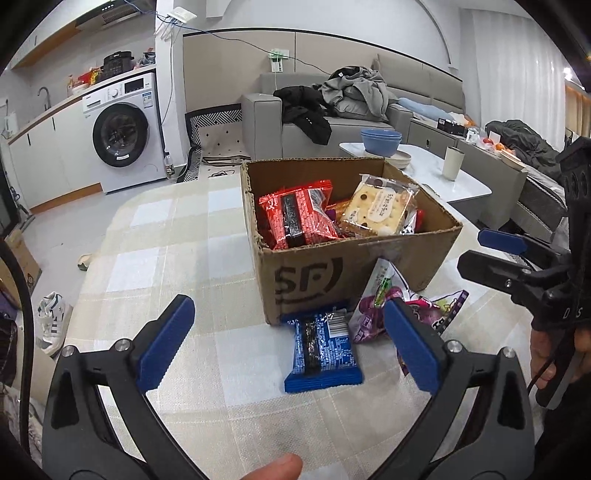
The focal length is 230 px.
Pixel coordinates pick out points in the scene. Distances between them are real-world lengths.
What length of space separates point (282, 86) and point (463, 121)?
2869 millimetres

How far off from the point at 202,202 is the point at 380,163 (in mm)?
387

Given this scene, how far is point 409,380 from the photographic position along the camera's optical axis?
19.4 centimetres

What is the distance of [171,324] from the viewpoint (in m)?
0.083

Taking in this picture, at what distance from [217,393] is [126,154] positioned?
216.6cm

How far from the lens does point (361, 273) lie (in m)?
0.219

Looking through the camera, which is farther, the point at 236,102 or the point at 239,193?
the point at 236,102

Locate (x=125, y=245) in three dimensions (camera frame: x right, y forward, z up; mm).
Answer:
(-326, 370, -27)

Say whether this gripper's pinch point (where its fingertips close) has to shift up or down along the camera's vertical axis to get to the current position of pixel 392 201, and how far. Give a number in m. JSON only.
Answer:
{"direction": "up", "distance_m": 0.072}

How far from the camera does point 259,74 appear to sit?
2082 millimetres

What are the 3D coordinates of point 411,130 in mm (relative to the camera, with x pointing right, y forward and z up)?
(1105, 1681, 912)

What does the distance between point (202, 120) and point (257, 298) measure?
2574 millimetres

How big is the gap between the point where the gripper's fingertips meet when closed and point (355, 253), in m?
0.092

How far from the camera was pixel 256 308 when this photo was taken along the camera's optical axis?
0.284m

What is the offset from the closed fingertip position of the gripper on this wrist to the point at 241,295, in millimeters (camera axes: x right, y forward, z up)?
(-64, 169, -53)

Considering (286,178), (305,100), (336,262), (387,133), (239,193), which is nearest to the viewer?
(336,262)

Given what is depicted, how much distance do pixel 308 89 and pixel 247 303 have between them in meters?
2.061

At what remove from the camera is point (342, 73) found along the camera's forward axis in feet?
6.315

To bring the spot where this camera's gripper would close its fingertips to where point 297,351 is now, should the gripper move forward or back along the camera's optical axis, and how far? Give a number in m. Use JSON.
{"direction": "forward", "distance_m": 0.079}

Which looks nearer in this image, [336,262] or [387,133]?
[336,262]

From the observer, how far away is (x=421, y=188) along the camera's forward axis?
28.6cm

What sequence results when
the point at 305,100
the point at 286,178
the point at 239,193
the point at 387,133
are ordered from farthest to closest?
the point at 305,100, the point at 387,133, the point at 239,193, the point at 286,178

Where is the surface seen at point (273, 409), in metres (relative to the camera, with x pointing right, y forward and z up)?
(-0.015, 0.180, -0.181)

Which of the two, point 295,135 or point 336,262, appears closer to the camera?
point 336,262

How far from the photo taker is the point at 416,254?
22.3 centimetres

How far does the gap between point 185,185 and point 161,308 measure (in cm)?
38.7

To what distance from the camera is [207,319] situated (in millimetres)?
266
